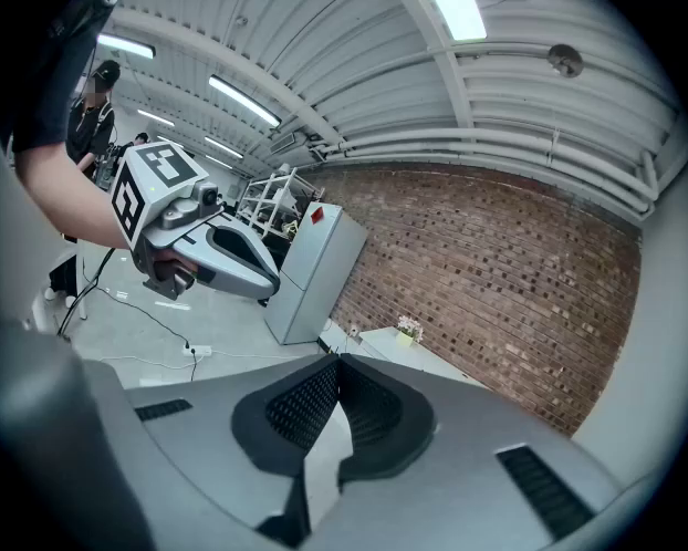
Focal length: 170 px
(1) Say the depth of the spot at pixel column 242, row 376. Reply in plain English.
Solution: 6 cm.
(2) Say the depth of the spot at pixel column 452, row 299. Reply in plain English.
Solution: 130 cm.
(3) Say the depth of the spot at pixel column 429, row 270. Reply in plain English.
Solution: 148 cm.
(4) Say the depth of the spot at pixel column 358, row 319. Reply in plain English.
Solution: 185 cm.
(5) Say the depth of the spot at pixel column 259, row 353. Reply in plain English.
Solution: 141 cm.
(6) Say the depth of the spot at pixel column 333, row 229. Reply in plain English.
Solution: 153 cm.
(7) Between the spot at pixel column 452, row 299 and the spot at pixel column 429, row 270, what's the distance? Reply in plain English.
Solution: approx 34 cm
